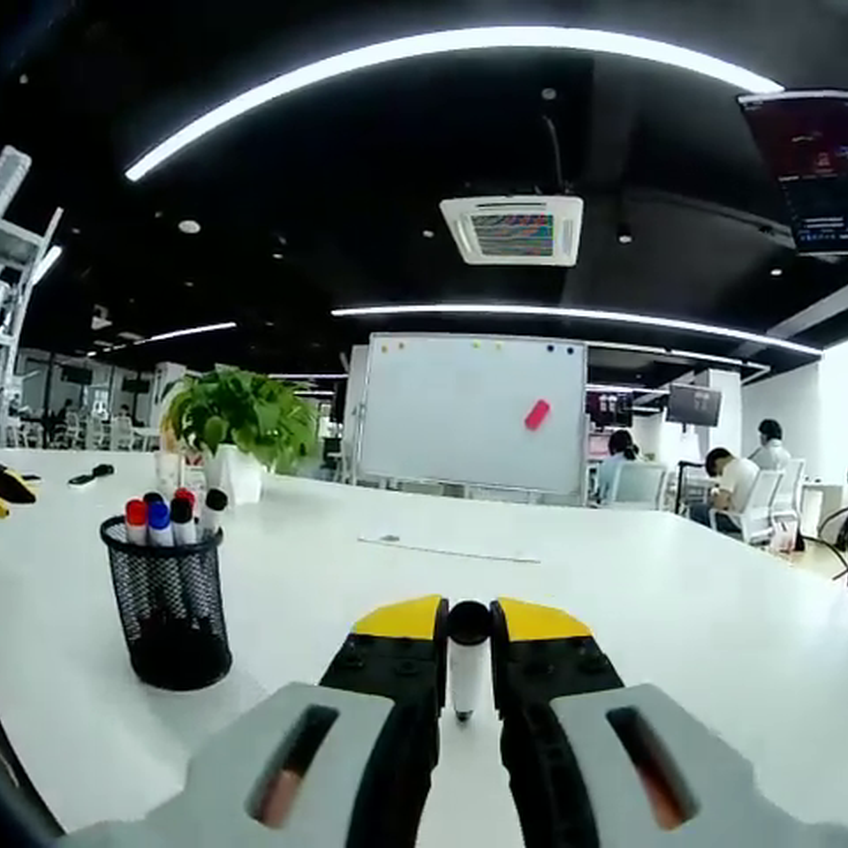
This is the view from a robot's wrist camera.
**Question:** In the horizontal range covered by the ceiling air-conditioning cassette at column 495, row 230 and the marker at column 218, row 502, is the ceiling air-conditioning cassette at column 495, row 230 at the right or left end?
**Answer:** Right

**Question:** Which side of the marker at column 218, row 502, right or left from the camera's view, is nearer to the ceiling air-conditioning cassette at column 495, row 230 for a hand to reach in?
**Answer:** Right

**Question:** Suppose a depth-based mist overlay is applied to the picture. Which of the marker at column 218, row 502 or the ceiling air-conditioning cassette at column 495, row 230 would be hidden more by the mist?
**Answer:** The ceiling air-conditioning cassette

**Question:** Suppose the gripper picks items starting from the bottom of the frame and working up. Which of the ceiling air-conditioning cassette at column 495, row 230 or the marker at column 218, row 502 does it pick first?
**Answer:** The marker

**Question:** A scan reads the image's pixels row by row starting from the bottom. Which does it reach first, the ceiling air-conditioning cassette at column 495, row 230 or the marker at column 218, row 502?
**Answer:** The marker

